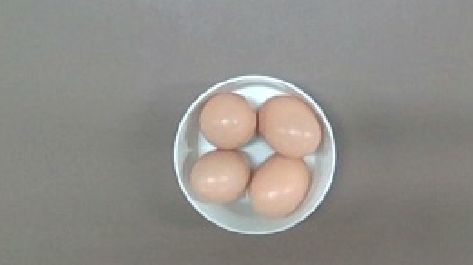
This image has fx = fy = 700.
If someone claimed the tan egg @ [281, 180] is larger than the bowl @ [238, 216], would they be in error?
Answer:
yes
If the robot must push one through a tight opening, which is the riskier choice, the tan egg @ [281, 180] or the bowl @ [238, 216]?
Answer:
the bowl
